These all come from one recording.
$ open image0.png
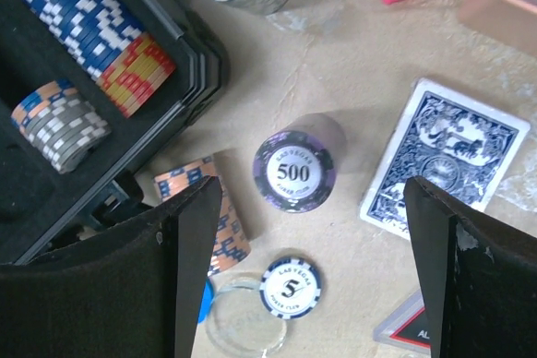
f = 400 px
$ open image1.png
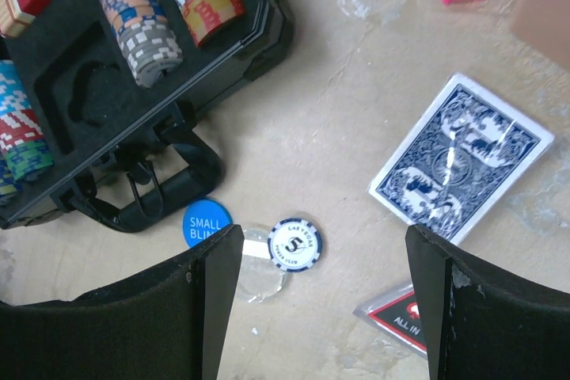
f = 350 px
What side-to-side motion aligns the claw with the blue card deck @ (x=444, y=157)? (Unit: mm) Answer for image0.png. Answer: right: 73 mm
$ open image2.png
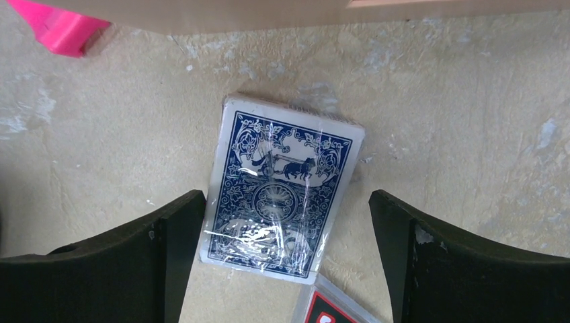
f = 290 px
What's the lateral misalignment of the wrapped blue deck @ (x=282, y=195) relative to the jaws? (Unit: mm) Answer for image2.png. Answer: left: 2 mm
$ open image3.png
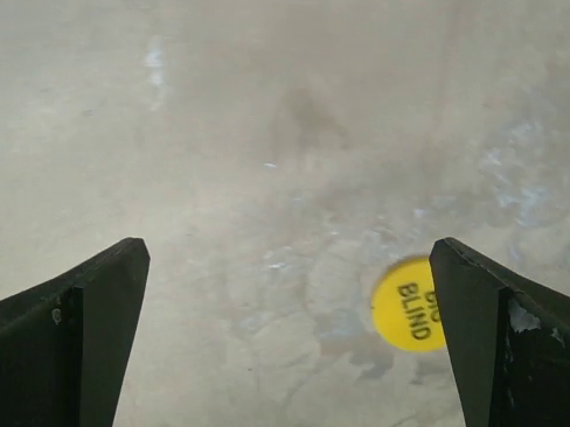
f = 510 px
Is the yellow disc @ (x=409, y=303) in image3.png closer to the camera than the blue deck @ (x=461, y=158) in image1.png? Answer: no
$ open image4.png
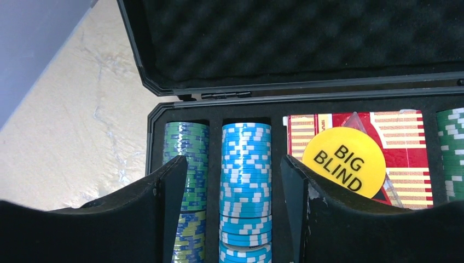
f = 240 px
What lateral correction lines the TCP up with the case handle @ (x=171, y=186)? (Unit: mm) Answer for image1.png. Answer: left: 123 mm
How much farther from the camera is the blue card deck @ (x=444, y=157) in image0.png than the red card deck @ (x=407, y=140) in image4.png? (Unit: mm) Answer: 67 mm
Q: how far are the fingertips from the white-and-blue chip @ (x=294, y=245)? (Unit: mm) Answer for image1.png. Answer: 108 mm
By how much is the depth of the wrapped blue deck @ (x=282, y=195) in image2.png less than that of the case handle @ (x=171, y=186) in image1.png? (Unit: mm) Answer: 131 mm
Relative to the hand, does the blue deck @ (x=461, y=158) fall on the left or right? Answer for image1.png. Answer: right
